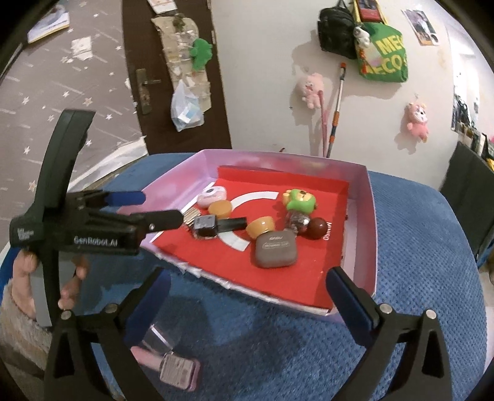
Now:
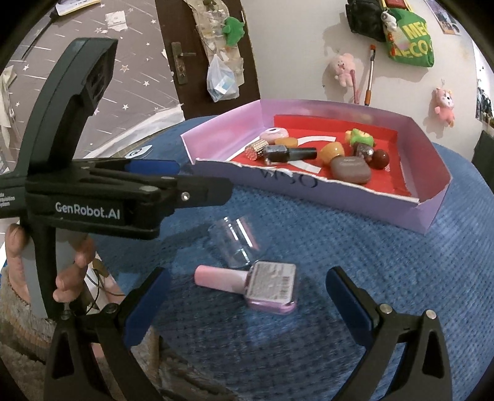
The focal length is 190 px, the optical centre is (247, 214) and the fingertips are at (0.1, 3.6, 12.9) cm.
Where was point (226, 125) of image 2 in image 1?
[172, 180]
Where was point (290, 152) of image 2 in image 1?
[219, 225]
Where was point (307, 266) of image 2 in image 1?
[211, 357]
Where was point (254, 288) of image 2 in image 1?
[164, 373]
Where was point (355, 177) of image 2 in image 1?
[278, 261]
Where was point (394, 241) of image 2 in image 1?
[303, 336]
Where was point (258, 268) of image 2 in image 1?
[167, 359]
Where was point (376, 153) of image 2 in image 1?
[313, 222]
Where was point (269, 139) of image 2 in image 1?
[203, 205]
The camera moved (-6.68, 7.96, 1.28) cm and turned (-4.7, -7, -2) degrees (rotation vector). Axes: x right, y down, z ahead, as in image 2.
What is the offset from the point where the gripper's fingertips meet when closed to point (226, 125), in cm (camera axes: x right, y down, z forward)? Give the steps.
Same point in image 1: (172, 180)
Lens distortion: too large to triangulate
Estimated depth ≈ 30.5 cm
Right of the camera ≈ -3.8 cm
Down from the camera ≈ -15.5 cm
From the fingertips = (right, down, depth) - fingertips = (-3.8, -15.5, 30.5) - (0.1, 3.6, 12.9) = (-3.9, -19.1, 17.6) cm
Would the fingertips close on that exact spot? no
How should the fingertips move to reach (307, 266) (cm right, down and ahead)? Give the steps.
Same point in image 1: (211, 357)
Lens distortion: too large to triangulate
Estimated depth ≈ 13.9 cm
Right of the camera ≈ 4.7 cm
Down from the camera ≈ 4.1 cm
From the fingertips = (right, down, depth) - fingertips = (4.7, 4.1, 13.9) - (0.1, 3.6, 12.9) = (4.6, 0.5, 1.0) cm
Would the fingertips close on that exact spot? maybe
